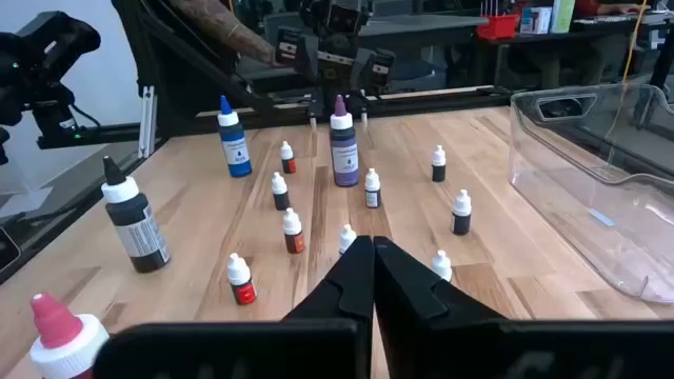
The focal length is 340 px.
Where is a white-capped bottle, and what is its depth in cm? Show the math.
Position in the image: (373, 184)
Opposite edges: (373, 168), (373, 207)
Size in the image = 207 - 168 = 39 px
Physical size ~ 4.7 cm
Depth = focal length * physical size / size in the image = 340 * 4.7 / 39 = 41.0 cm
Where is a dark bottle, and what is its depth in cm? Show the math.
Position in the image: (127, 206)
Opposite edges: (104, 158), (158, 269)
Size in the image = sqrt((158 - 104)**2 + (269 - 158)**2) = 123 px
Physical size ~ 11.9 cm
Depth = focal length * physical size / size in the image = 340 * 11.9 / 123 = 32.9 cm
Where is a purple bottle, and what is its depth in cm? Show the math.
Position in the image: (342, 132)
Opposite edges: (339, 95), (347, 185)
Size in the image = sqrt((347 - 339)**2 + (185 - 95)**2) = 90 px
Physical size ~ 11.9 cm
Depth = focal length * physical size / size in the image = 340 * 11.9 / 90 = 45.0 cm
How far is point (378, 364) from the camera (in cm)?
23.6
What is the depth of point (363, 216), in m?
0.398
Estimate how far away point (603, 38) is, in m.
3.026
